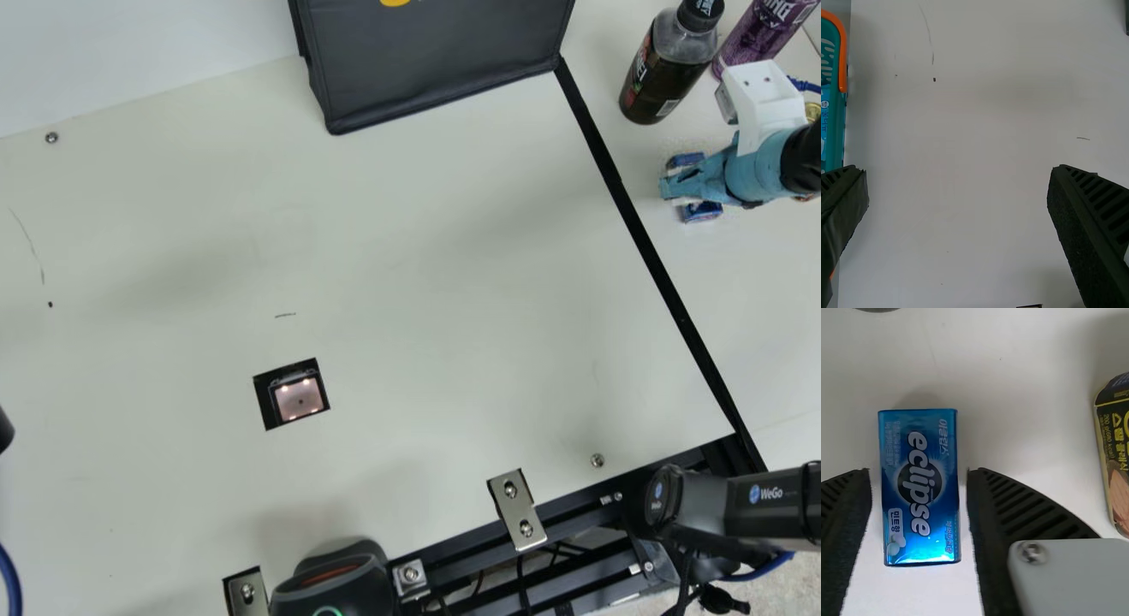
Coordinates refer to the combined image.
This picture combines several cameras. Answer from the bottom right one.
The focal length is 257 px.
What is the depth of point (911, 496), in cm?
10.8
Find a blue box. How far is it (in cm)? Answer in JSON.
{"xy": [922, 489], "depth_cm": 10.7}
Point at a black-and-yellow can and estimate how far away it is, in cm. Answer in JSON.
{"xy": [1126, 456], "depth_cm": 12.7}
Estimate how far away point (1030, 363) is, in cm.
14.5
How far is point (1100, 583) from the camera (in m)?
0.053
